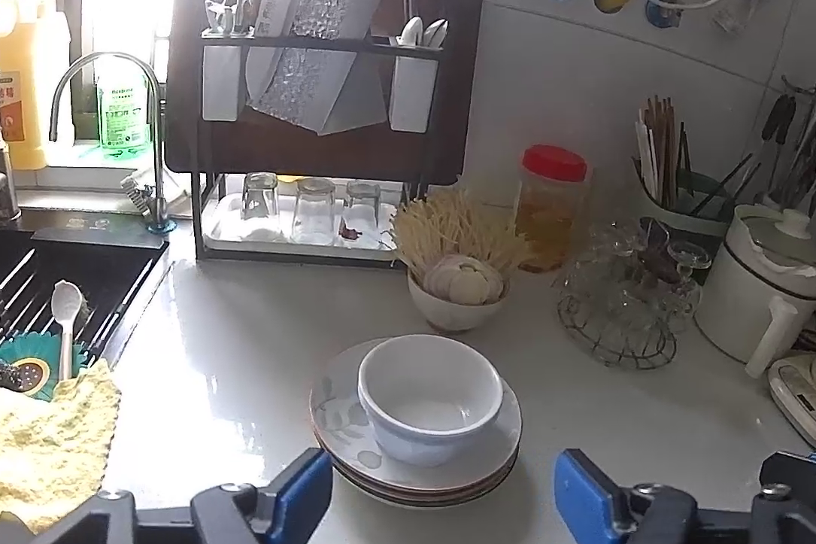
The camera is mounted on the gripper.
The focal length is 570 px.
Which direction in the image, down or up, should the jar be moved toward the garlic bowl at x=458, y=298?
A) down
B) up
A
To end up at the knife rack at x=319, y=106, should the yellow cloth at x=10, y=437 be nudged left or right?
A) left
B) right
B
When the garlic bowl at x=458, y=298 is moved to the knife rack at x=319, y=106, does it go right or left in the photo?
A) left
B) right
A
